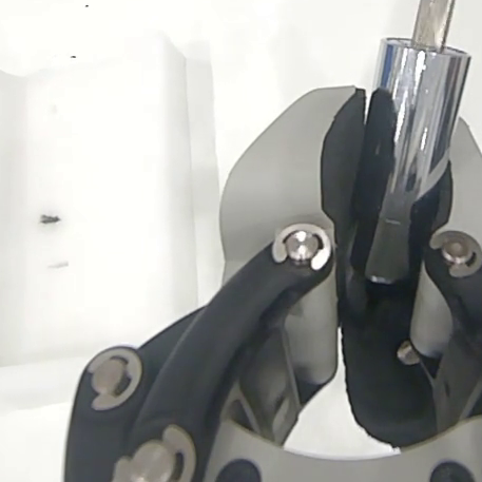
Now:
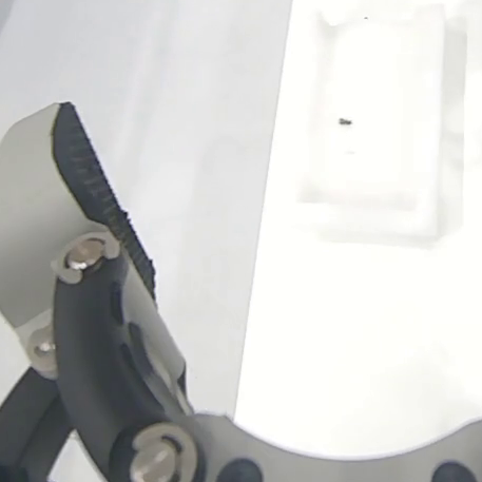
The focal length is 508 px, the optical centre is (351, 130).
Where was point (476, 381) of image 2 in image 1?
out of view
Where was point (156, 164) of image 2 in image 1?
out of view
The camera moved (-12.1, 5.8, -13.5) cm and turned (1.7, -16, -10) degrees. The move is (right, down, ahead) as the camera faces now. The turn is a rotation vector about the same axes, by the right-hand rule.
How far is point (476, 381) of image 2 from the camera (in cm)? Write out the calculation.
Same point in image 1: out of view, so can't triangulate
Depth ≈ 44.4 cm
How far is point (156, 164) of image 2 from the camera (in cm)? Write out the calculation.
Same point in image 1: out of view, so can't triangulate
Depth ≈ 138.3 cm
